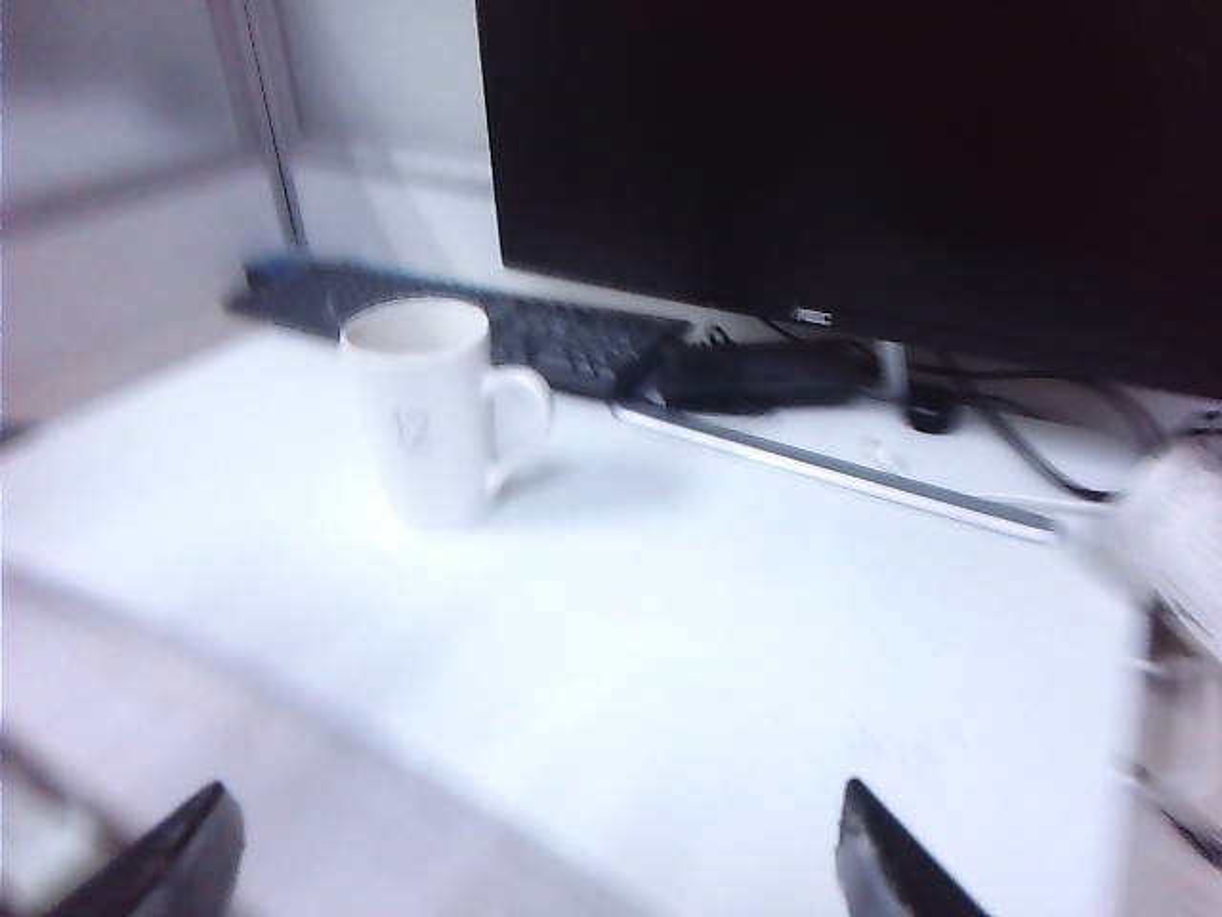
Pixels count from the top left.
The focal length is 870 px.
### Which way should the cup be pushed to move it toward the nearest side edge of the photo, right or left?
Left

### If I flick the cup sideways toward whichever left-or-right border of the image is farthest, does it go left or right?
Right

